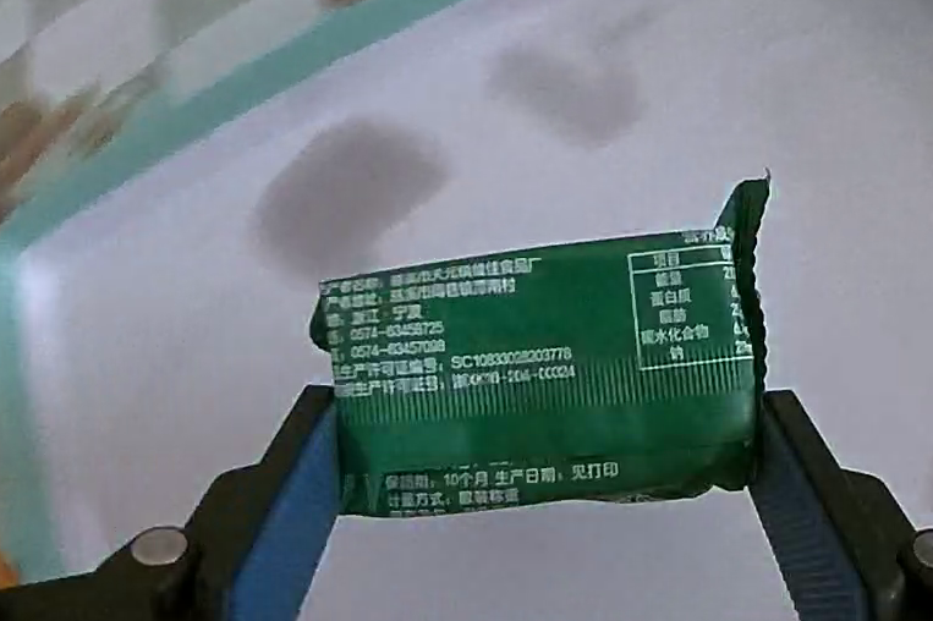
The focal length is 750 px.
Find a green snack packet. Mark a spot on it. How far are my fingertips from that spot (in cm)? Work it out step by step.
Where the fingertips would meet: at (546, 408), depth: about 12.9 cm
Green snack packet: at (604, 367), depth: about 10.9 cm
Ahead = object depth - fingertip depth = 10.9 - 12.9 = -2.0 cm
Right of the fingertips: about 0.8 cm
Down from the fingertips: about -1.2 cm
Straight-line distance = sqrt(ahead^2 + right^2 + down^2) = sqrt((-2.0)^2 + 0.8^2 + (-1.2)^2) = 2.5 cm
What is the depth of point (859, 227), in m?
0.17
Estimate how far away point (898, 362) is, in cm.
15.7
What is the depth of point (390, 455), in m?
0.11
